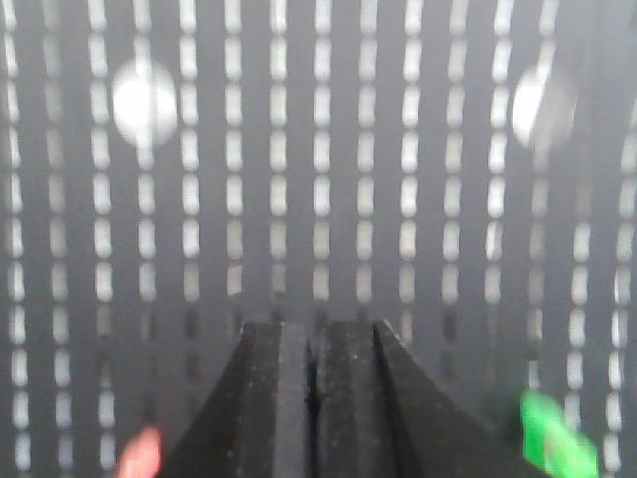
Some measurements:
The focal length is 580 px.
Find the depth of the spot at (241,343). 10.1 cm.
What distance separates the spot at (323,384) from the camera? 9.2 cm.
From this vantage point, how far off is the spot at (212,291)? 22.5 cm.
